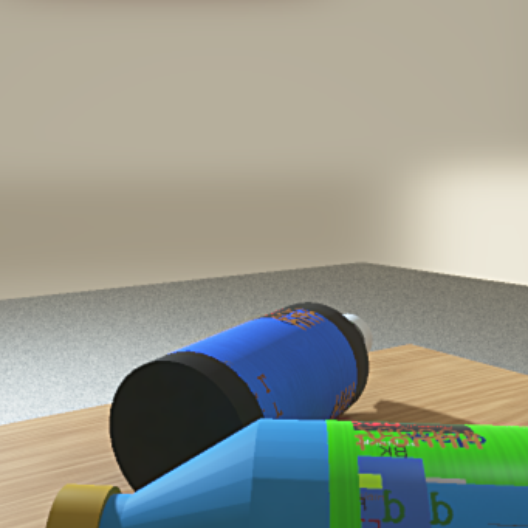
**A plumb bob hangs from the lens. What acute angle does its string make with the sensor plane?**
About 7°

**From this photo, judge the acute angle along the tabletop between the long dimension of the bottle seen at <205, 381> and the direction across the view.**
About 63°

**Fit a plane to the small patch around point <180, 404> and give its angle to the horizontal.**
About 90°

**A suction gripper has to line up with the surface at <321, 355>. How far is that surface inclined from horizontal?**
About 55°

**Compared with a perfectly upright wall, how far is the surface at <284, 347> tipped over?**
About 55°

